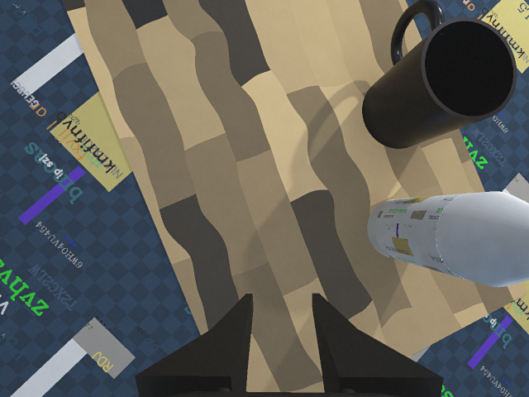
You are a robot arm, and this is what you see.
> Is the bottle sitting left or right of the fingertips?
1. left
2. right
2.
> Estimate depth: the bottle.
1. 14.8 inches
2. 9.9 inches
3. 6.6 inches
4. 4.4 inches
3.
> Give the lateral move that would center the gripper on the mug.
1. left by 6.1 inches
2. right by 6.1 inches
2.
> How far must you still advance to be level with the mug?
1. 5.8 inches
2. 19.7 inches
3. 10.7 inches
1.
